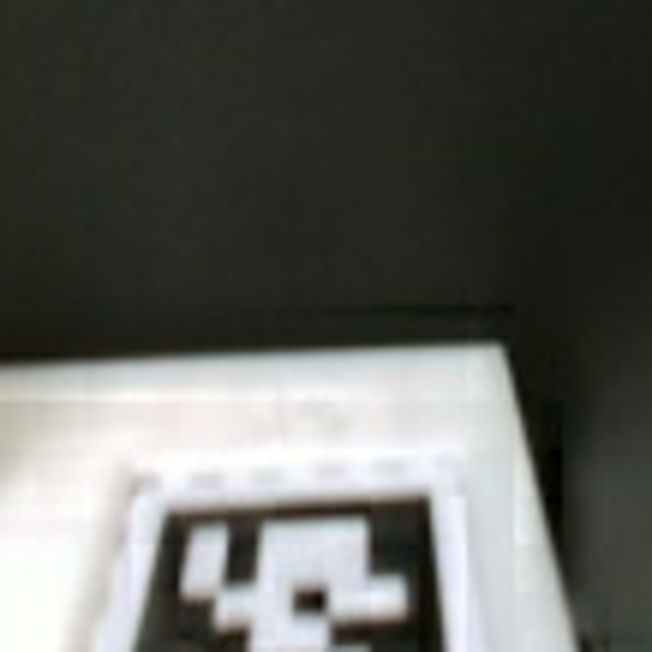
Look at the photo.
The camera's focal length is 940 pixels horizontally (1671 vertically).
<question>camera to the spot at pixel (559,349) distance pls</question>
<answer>91 millimeters</answer>
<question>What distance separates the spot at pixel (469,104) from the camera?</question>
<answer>86 millimeters</answer>
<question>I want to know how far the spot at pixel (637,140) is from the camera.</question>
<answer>87 millimeters</answer>
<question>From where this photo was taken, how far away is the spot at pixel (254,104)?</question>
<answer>87 millimeters</answer>
